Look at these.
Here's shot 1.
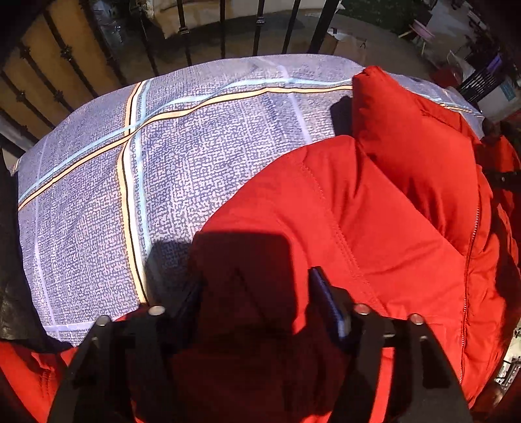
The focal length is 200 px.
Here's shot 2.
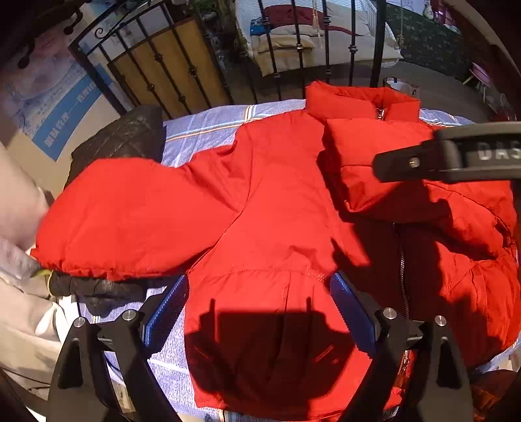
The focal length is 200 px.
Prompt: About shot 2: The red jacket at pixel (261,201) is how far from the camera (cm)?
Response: 25 cm.

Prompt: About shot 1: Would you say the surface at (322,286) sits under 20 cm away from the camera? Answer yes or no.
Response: Yes.

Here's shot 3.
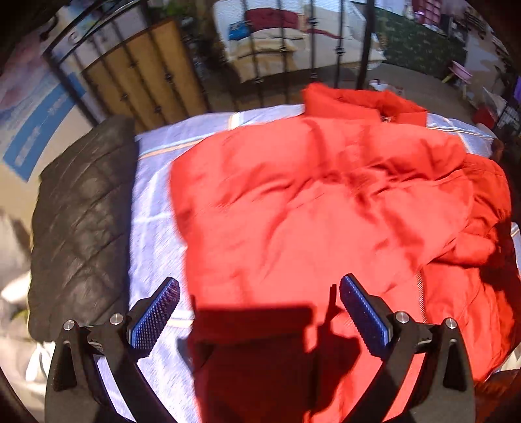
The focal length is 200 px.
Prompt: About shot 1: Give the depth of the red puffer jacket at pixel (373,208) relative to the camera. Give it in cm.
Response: 13 cm.

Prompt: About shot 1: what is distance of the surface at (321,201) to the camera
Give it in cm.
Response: 12 cm.

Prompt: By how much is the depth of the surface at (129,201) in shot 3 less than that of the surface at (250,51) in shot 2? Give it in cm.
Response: 58 cm.

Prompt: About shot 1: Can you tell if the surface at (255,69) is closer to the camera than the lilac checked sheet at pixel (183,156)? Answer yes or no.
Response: No.

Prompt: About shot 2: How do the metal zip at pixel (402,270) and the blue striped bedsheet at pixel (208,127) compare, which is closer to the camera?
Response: The metal zip.

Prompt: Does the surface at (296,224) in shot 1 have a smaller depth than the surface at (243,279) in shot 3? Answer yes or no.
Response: Yes.

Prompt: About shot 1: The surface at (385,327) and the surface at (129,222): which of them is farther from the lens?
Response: The surface at (129,222).

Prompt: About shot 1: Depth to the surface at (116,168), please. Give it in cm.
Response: 13 cm.

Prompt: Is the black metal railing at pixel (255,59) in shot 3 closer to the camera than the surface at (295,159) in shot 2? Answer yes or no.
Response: No.

